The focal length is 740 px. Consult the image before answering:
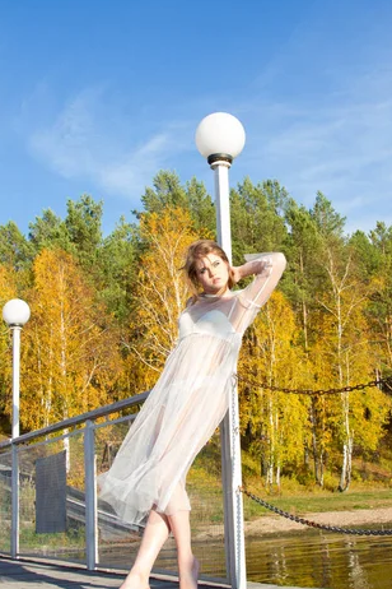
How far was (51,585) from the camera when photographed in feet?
15.0

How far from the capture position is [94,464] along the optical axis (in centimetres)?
514

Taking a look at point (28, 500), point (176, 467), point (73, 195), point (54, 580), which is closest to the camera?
point (176, 467)

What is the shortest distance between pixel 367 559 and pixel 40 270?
18691 mm

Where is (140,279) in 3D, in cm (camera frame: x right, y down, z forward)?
(-195, -52, 2615)

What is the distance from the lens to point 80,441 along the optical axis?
5.35 m

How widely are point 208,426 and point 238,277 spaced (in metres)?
0.74

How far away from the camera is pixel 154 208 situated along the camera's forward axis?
102 ft

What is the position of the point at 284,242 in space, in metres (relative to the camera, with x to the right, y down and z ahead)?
(3.92, -2.29, 32.78)

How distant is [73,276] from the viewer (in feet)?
86.9

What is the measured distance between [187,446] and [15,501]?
4.16m

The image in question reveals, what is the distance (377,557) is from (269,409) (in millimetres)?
16345

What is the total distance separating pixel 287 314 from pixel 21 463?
2134cm

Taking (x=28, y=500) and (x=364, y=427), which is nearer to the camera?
(x=28, y=500)

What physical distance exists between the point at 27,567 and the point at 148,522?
3097mm

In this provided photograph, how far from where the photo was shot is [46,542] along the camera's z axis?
6.17m

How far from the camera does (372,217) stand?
3648 cm

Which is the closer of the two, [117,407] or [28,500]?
[117,407]

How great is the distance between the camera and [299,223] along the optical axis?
3254 cm

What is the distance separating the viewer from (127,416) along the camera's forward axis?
456 cm

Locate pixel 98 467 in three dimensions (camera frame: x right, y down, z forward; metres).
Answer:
(-0.66, 1.17, 5.06)

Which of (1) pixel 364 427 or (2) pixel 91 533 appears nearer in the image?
(2) pixel 91 533

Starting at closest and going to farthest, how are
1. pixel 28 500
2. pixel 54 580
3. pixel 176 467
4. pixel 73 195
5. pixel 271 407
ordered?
pixel 176 467
pixel 54 580
pixel 28 500
pixel 271 407
pixel 73 195
